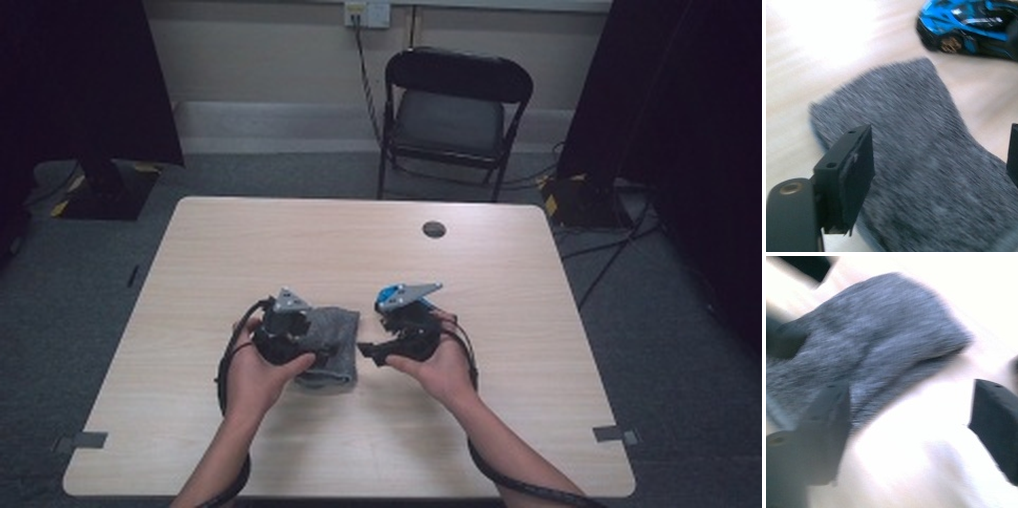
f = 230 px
distance camera to the folded grey knitted cloth at [928, 157] - 5 inches
distance from camera to pixel [993, 210] - 5 inches
pixel [798, 136] camera range - 7 inches
farther object (pixel [990, 75] | pixel [931, 208]) - pixel [990, 75]
